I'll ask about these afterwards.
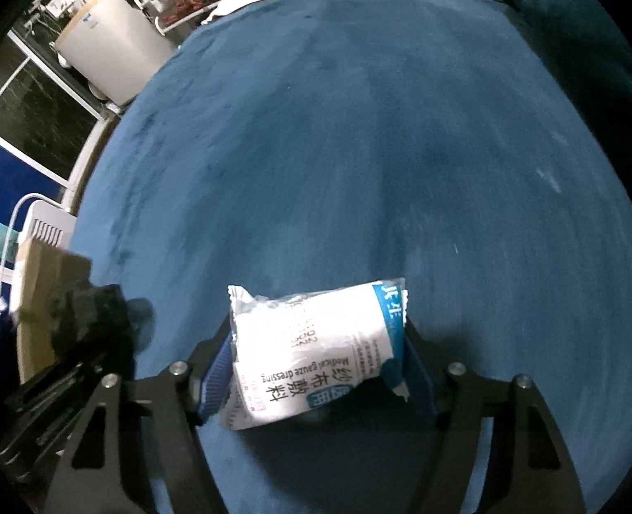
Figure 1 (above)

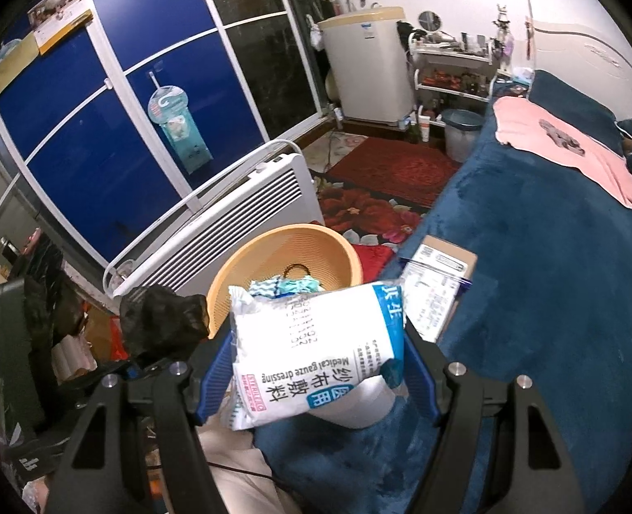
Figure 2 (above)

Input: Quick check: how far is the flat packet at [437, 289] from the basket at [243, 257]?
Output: approximately 35.2 centimeters
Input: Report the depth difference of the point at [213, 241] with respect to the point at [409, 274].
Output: approximately 41.4 centimeters
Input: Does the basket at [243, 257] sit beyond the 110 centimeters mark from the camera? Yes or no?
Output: no
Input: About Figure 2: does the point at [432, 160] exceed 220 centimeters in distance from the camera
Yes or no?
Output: no
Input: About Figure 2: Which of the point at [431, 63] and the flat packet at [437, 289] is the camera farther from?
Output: the point at [431, 63]
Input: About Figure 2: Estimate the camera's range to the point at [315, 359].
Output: approximately 8.7 centimeters
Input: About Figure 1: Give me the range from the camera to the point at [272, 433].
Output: approximately 11.5 centimeters
